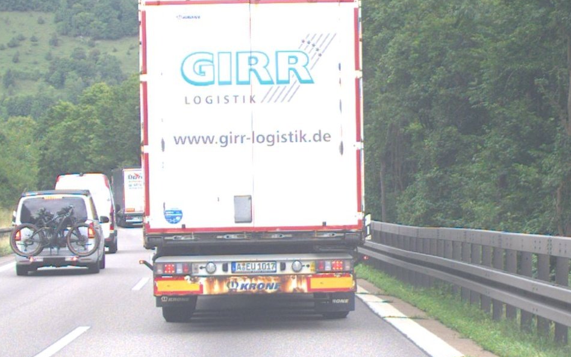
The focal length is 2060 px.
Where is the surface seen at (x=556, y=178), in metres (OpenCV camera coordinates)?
(5.89, -0.01, 44.88)

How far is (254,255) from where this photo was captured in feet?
87.4

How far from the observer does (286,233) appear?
23006 millimetres

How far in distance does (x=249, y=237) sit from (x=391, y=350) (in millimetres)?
2740

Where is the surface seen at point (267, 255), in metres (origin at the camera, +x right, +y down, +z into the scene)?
(-0.23, 0.98, 26.58)

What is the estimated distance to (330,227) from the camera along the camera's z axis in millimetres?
22956

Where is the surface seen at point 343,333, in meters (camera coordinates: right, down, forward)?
(0.67, 1.79, 24.04)

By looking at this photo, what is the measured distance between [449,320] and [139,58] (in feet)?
20.4

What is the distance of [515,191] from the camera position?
161ft

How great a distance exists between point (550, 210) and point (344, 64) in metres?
27.2

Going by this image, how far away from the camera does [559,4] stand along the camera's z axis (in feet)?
141

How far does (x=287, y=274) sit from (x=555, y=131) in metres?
25.9

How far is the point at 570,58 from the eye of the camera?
47370 millimetres

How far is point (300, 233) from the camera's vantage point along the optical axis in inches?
906

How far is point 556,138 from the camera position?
4830cm

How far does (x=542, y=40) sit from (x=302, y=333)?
89.8 ft

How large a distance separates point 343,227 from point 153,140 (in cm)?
232

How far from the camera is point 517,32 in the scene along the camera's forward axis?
158 feet
